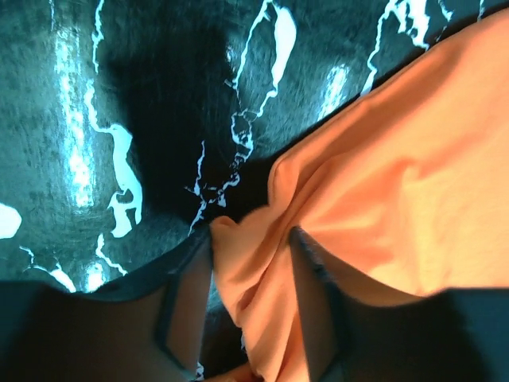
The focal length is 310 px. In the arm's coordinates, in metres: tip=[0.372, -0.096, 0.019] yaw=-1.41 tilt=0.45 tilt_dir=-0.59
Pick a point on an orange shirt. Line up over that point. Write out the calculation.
Orange shirt: pixel (398, 185)
Where the gripper would land: (251, 234)
Gap right in the picture ≈ 0.080 m
Gap up in the picture ≈ 0.015 m
Picture right, in the arm's axes = (cos(yaw), sin(yaw)) = (cos(-1.41), sin(-1.41)) = (0.160, -0.987)
Picture up, in the arm's axes = (-sin(yaw), cos(yaw)) = (0.987, 0.160)
Move = gap right · picture right + gap up · picture up = 0.080 · (0.160, -0.987) + 0.015 · (0.987, 0.160) = (0.028, -0.077) m
Goal = tip + move = (0.372, -0.096) + (0.028, -0.077) = (0.400, -0.173) m
Length of the move = √(0.028² + (-0.077)²) = 0.082 m
Lined up to begin with (within 0.02 m)? 0.082 ≥ 0.02, so no
